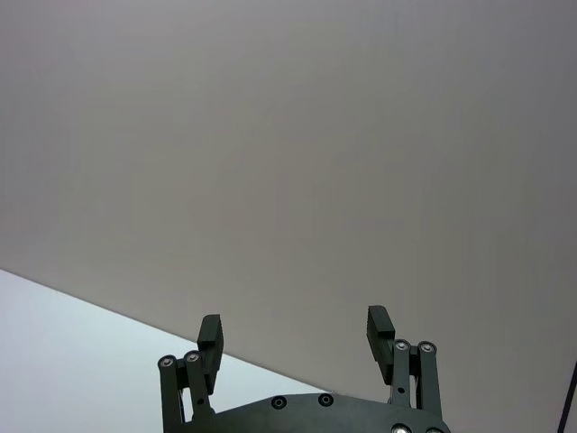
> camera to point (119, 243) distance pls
Approximately 0.564m.
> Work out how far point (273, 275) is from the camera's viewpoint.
Approximately 0.449m.
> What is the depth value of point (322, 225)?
Approximately 0.408m.
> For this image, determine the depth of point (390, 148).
Approximately 0.360m.
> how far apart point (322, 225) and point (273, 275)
Approximately 0.095m.
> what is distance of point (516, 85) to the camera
Approximately 0.304m.
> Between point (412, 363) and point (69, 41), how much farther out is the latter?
Approximately 0.395m.
